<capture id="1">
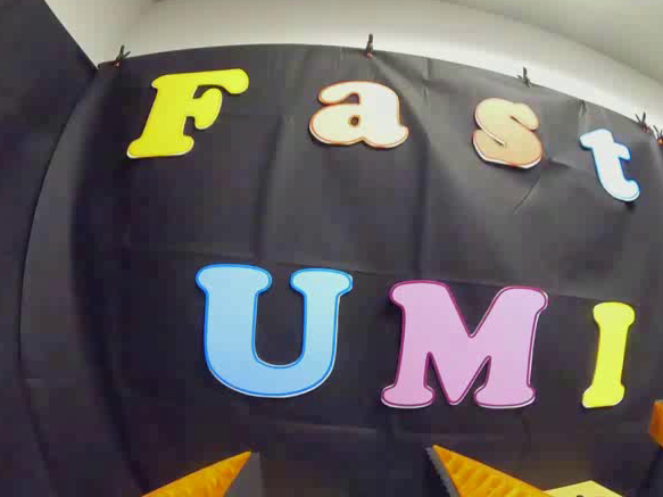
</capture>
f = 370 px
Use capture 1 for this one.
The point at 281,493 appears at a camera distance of 66 cm.
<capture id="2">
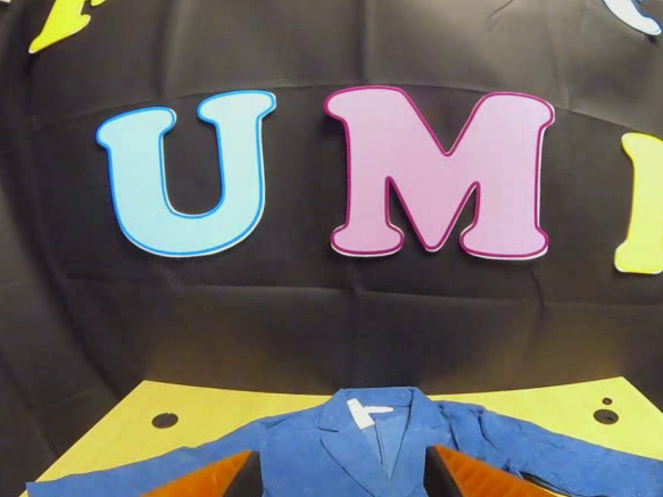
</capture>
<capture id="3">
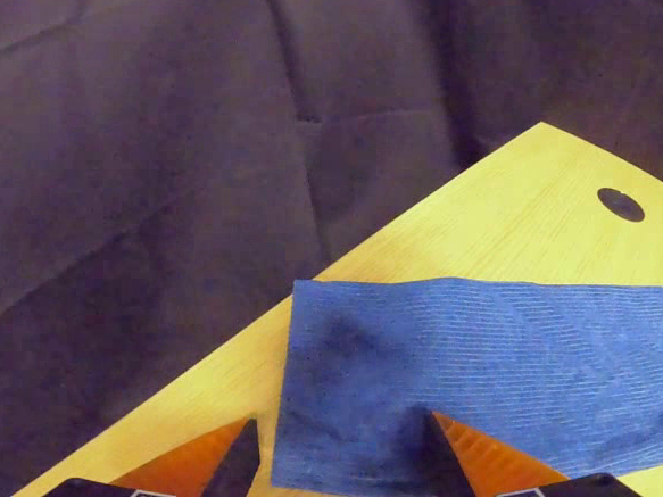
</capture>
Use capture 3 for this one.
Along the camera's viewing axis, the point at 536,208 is 25 cm out.
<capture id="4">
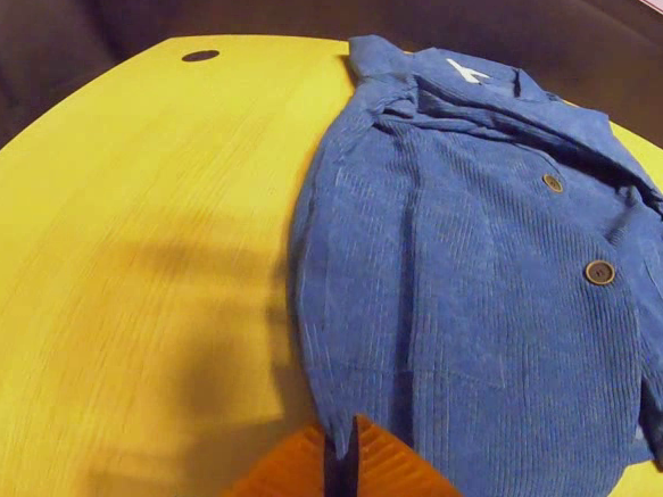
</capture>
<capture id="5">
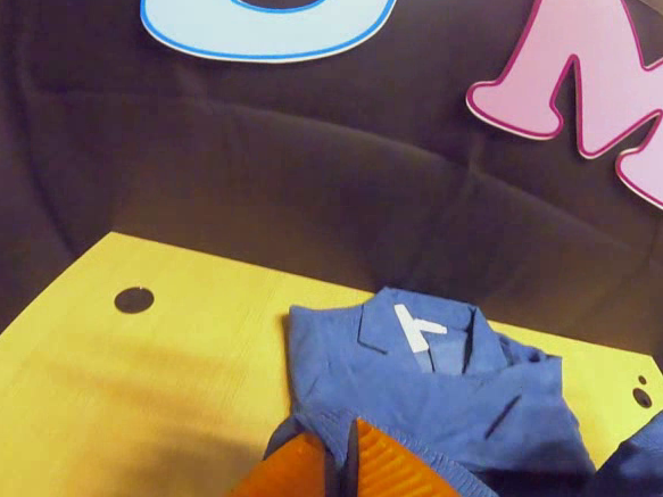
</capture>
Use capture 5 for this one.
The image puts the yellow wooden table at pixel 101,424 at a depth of 27 cm.
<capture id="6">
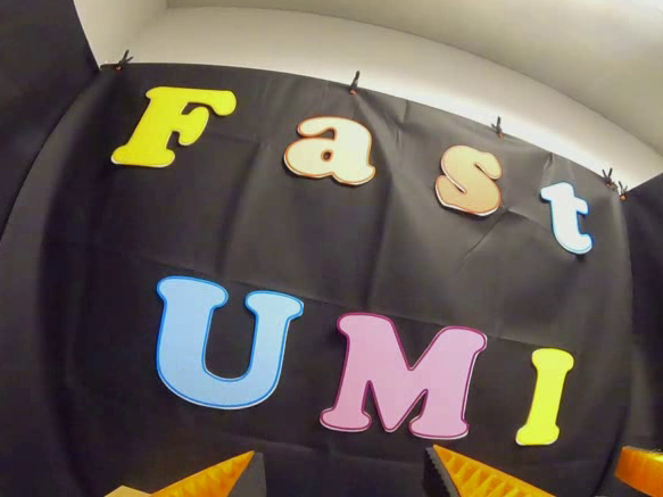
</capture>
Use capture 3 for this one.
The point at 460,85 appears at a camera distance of 47 cm.
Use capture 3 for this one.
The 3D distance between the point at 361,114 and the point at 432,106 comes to 11 cm.
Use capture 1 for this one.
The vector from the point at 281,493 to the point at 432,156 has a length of 96 cm.
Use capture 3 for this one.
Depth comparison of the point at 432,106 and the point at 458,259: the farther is the point at 432,106.
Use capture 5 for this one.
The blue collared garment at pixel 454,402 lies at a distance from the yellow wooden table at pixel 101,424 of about 39 cm.
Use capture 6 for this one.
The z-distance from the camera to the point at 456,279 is 85 cm.
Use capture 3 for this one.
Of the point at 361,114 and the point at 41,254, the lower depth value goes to the point at 41,254.
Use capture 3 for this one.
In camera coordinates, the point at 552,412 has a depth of 14 cm.
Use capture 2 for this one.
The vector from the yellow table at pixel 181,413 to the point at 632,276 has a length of 95 cm.
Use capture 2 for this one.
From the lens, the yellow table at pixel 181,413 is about 60 cm away.
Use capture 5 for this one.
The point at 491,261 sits 48 cm from the camera.
